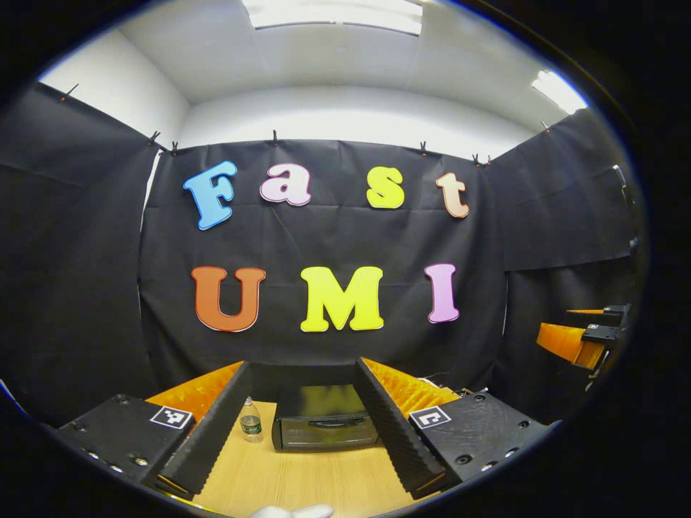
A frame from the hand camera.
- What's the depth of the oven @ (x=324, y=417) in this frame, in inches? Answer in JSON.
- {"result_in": 16.6}
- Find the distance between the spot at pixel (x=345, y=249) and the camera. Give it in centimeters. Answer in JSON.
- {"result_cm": 96.4}
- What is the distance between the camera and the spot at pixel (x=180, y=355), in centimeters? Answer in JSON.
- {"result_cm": 69.0}
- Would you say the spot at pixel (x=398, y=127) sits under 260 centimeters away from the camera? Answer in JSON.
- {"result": true}
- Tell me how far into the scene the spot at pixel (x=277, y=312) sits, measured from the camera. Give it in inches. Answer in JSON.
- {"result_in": 33.4}
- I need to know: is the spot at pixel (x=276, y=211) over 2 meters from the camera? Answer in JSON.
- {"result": false}
